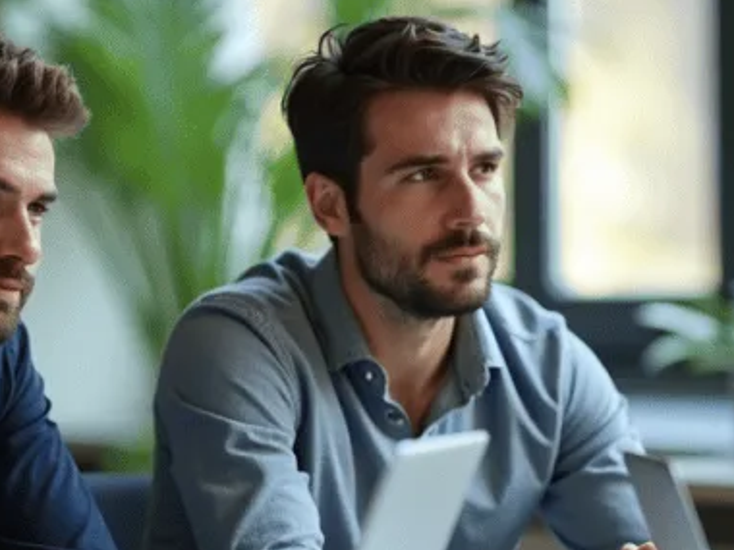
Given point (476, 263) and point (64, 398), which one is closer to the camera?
point (476, 263)

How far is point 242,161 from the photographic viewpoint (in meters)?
4.72

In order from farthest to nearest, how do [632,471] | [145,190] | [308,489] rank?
1. [145,190]
2. [308,489]
3. [632,471]

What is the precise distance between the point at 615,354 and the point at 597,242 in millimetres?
272

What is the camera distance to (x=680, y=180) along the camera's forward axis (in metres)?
4.66

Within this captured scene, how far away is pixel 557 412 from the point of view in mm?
2780

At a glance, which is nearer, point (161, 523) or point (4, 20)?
point (161, 523)

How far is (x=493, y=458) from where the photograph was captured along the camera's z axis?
9.04 feet

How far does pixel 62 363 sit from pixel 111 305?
24cm

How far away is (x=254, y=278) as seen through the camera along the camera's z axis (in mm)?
2800

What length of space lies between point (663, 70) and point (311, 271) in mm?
2074

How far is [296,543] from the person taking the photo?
2419 mm

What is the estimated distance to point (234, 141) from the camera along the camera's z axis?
4689mm

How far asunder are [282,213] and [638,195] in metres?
0.80

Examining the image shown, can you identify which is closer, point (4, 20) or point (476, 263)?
point (476, 263)

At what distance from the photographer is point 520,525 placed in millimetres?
2760

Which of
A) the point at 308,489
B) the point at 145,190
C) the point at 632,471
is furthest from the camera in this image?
the point at 145,190

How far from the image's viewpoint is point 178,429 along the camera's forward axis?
2598 mm

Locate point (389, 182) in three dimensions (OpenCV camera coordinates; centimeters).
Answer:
(3, -12, 277)

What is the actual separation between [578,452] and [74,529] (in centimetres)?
68

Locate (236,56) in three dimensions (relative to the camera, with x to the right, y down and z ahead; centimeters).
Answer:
(-32, -54, 529)

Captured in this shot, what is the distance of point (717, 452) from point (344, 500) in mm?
1641

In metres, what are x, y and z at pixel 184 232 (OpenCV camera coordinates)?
(-0.40, -0.09, 4.71)
